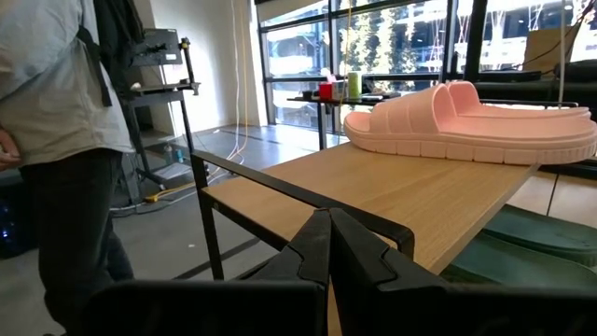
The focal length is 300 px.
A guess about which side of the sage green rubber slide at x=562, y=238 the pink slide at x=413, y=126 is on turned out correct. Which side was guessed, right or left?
left

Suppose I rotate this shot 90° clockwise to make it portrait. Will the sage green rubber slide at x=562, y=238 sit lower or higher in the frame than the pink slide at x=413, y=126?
lower

